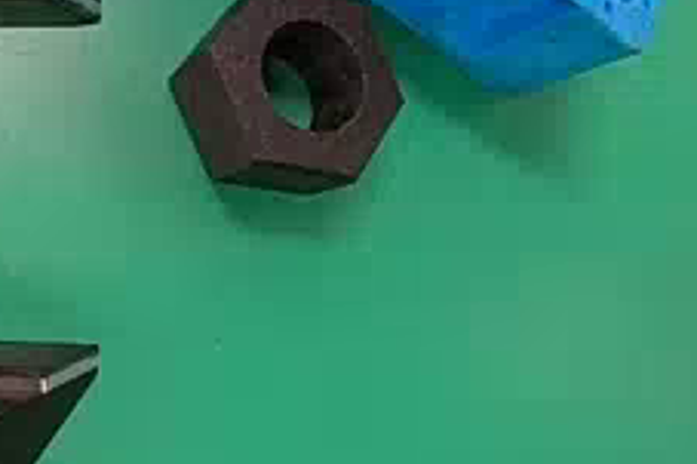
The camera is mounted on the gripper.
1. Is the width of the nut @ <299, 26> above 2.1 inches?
Yes.
